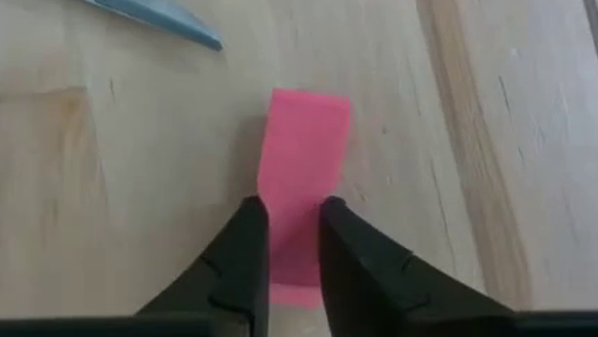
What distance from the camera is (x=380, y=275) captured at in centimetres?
7.2

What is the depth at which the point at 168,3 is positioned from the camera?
104 mm

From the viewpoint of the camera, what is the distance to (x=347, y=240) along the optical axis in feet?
0.28

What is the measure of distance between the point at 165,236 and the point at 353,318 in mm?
49

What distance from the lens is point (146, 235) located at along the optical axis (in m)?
0.11

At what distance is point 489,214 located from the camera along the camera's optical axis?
11.4 centimetres

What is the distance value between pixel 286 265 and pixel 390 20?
2.51 inches

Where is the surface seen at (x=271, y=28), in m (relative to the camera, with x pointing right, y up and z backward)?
(-0.007, 0.034, -0.108)

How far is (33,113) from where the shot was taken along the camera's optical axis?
0.337 ft

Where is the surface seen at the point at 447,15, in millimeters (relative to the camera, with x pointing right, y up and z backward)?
(36, 38, -112)

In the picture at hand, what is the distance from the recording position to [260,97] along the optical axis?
108 millimetres

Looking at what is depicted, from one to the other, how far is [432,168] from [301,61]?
0.134 feet

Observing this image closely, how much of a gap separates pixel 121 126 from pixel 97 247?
29 mm

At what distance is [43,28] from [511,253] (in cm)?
12.6

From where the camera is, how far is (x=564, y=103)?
0.12 m

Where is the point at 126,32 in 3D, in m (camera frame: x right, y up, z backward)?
(-0.042, 0.033, -0.105)

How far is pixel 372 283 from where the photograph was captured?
72mm

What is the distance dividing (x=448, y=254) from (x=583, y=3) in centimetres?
7.1
